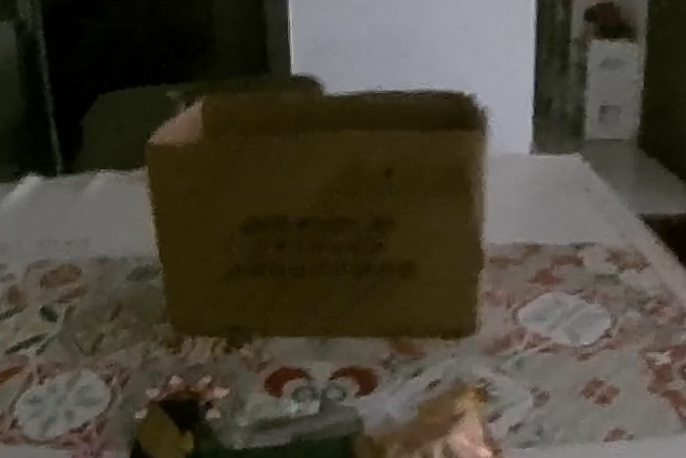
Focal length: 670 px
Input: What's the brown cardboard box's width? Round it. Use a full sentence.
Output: The true width of the brown cardboard box is 22 cm.
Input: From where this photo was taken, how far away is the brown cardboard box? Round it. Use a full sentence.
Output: Judging by eye, the brown cardboard box is 44 cm from the camera.
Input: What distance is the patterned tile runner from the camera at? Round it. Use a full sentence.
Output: The patterned tile runner is at a depth of 47 cm.
